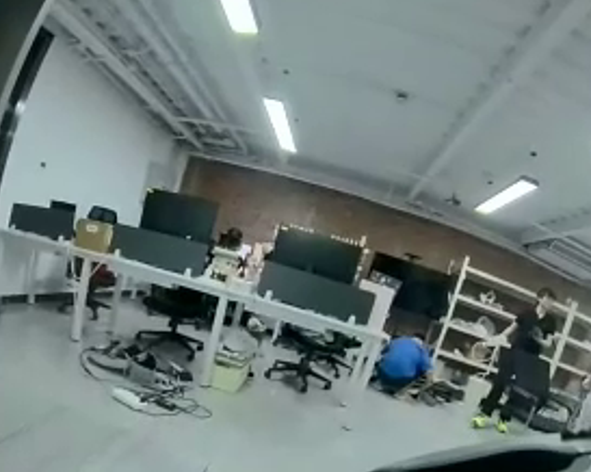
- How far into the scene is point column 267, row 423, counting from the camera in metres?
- The camera is 1.85 m from point column 267, row 423.
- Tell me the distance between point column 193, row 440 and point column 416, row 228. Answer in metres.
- It's about 4.16 m.
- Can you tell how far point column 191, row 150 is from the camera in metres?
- Maybe 5.30 m.
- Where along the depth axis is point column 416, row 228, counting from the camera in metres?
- It's about 4.68 m away.
